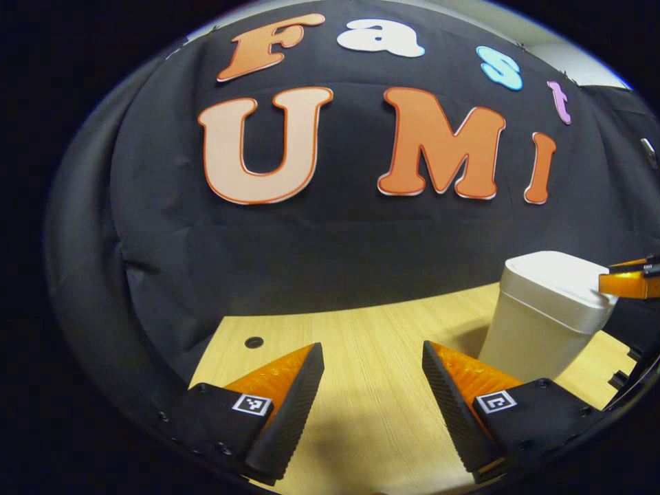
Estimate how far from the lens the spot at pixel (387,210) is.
19.5 inches

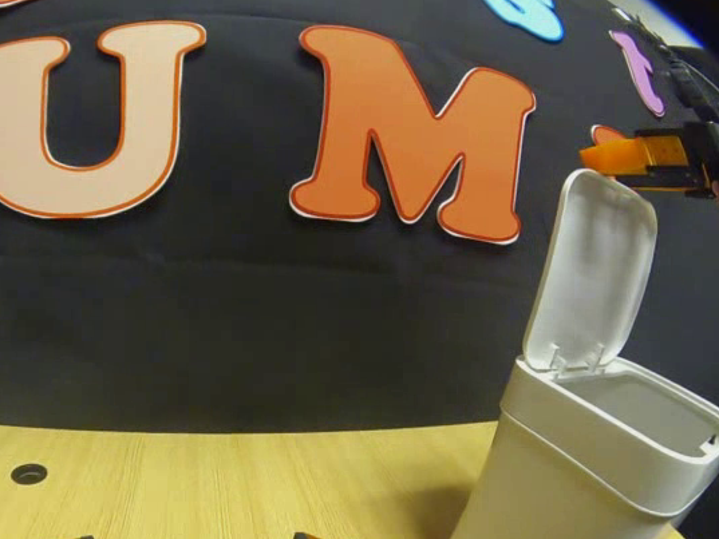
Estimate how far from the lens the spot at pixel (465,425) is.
30.3 inches

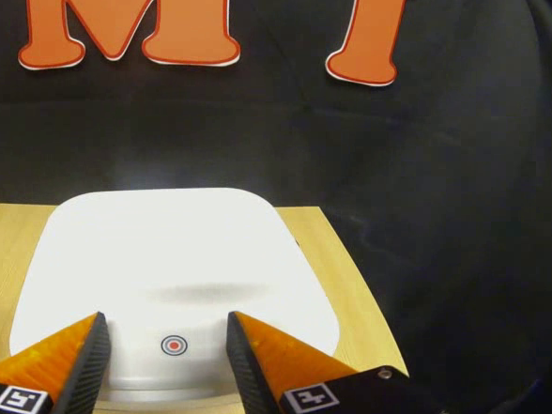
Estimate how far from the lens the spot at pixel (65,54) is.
11.8 inches

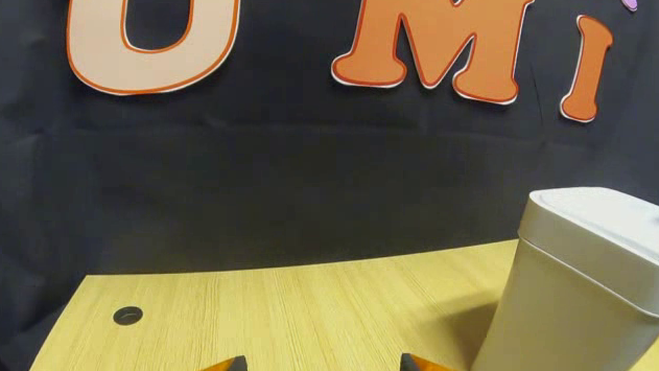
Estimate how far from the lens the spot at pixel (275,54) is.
17.0 inches

